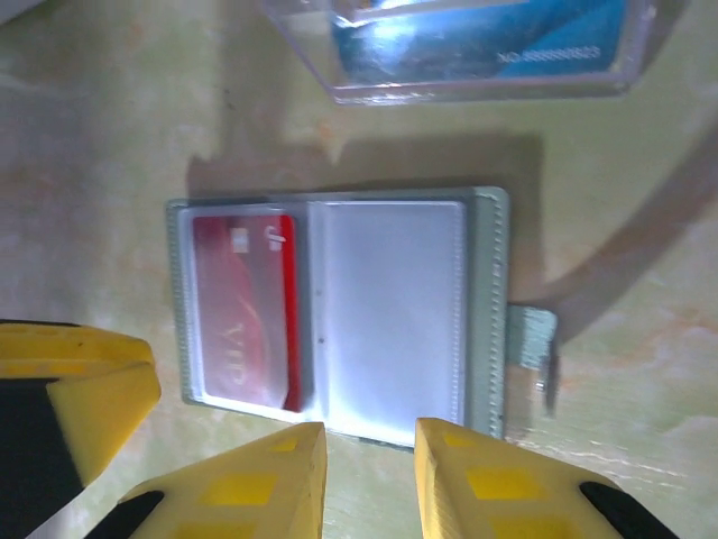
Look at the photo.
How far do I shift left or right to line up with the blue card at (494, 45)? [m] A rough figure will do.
It's 0.04 m to the right.

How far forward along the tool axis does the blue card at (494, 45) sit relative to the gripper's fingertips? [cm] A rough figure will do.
8 cm more.

